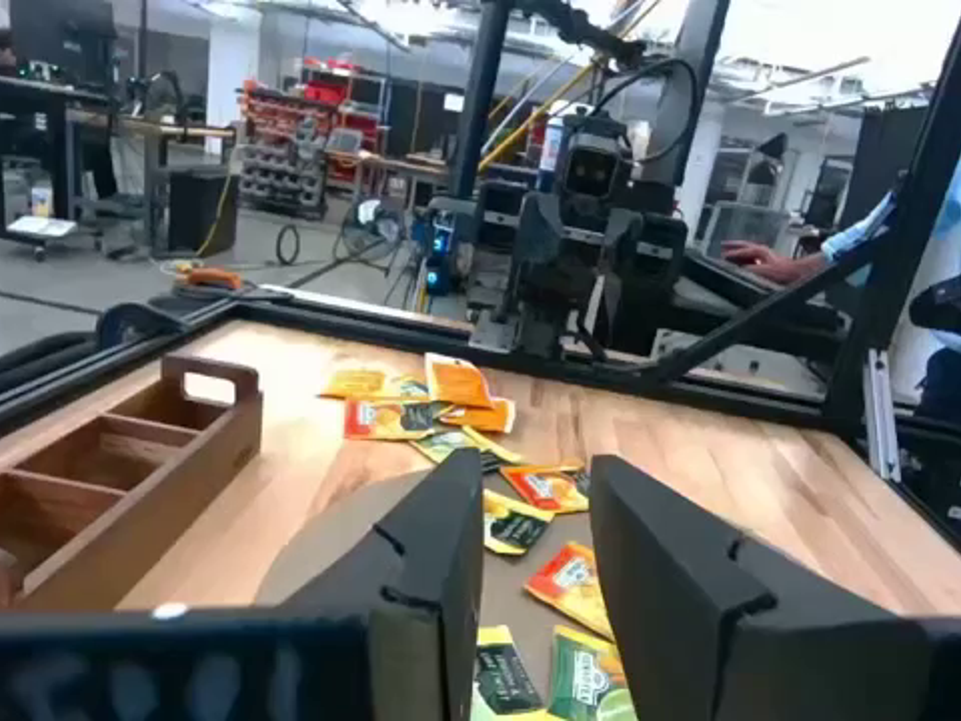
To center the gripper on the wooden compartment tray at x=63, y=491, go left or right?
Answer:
Left.
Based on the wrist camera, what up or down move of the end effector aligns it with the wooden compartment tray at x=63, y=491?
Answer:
10.5 centimeters down.
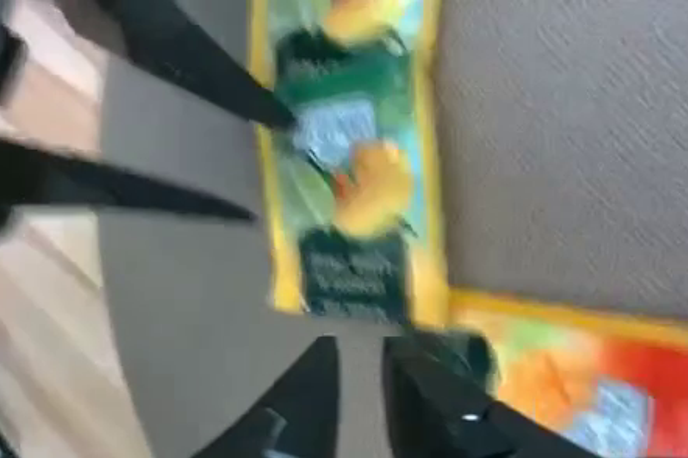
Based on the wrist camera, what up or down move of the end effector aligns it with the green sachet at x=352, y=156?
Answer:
3.7 centimeters up.
